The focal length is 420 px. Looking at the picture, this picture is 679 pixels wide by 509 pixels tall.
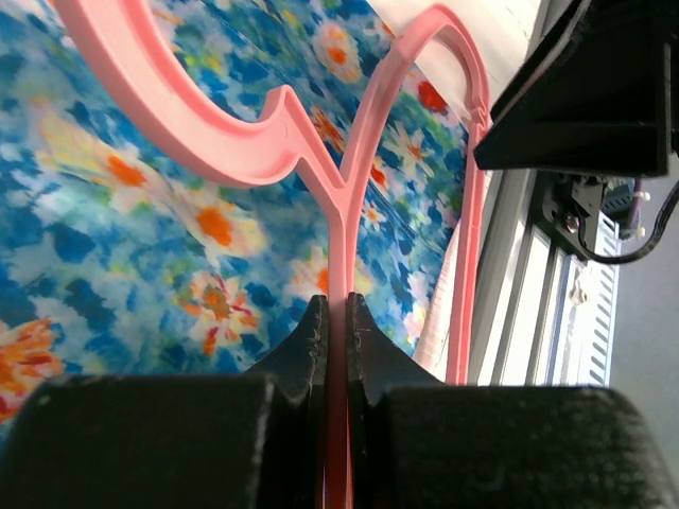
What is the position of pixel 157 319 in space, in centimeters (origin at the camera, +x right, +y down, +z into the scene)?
(-6.7, 2.5, 15.3)

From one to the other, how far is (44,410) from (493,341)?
25.5 cm

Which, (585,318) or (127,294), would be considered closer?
(127,294)

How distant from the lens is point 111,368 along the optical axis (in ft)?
0.464

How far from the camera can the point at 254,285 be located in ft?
0.578

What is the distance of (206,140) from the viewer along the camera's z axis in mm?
95

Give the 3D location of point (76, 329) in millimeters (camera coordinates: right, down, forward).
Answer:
(-88, 26, 138)

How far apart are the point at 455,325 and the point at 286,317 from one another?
3.76 inches

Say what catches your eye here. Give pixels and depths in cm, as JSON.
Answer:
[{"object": "floral fabric", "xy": [128, 233], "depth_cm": 15.2}]

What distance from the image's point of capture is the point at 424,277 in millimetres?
231

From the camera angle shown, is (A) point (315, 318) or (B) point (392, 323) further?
(B) point (392, 323)

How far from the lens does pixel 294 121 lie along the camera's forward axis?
12.8 centimetres

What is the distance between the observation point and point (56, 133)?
0.143 meters

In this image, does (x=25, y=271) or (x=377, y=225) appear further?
(x=377, y=225)

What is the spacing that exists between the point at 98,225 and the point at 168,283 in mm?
31

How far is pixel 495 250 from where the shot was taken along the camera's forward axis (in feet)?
0.925

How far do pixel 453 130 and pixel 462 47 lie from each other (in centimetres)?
6.7

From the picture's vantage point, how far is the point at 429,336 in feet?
0.733
